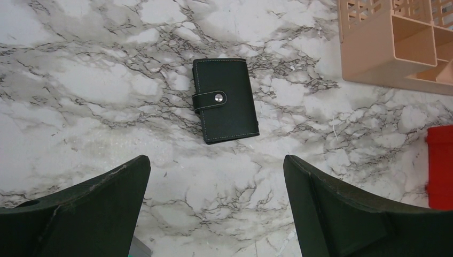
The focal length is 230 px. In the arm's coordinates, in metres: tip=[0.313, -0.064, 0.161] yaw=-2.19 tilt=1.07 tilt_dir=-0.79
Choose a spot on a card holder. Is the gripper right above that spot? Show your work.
Card holder: at (227, 104)
Where the gripper would land: (185, 166)
Offset right in the image ≈ 0.047 m
Offset up in the image ≈ 0.077 m
Image right, in the arm's axes = (cos(yaw), sin(yaw)) = (cos(-2.19), sin(-2.19)) = (-0.580, -0.814)
Image up, in the arm's axes = (-sin(yaw), cos(yaw)) = (0.814, -0.580)
Move = offset right * image right + offset up * image up = 0.047 * (-0.580, -0.814) + 0.077 * (0.814, -0.580) = (0.035, -0.083) m
Goal = tip + move = (0.313, -0.064) + (0.035, -0.083) = (0.348, -0.147) m
Length of the move = sqrt(0.035^2 + (-0.083)^2) = 0.090 m
Lined up (within 0.02 m)? 0.090 >= 0.02, so no
